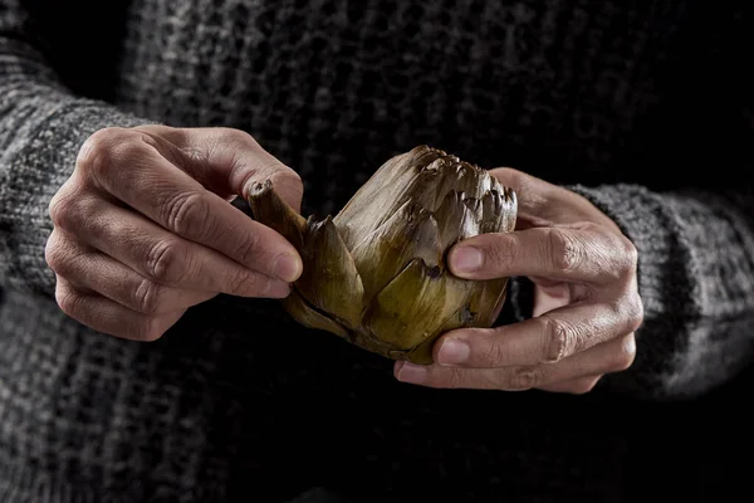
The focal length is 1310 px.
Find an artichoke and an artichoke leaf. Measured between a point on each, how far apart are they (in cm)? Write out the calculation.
Artichoke: pixel (396, 254), depth ≈ 48.9 cm
Artichoke leaf: pixel (331, 274), depth ≈ 48.4 cm
Difference across the image ≈ 2.5 cm
Depth difference = 48.9 − 48.4 = 0.5 cm
Distance = √(difference across the image² + depth difference²) = √(2.5² + 0.5²) = 2.5 cm
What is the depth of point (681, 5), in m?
0.668
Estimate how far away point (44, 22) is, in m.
0.689
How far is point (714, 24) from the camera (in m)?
0.684
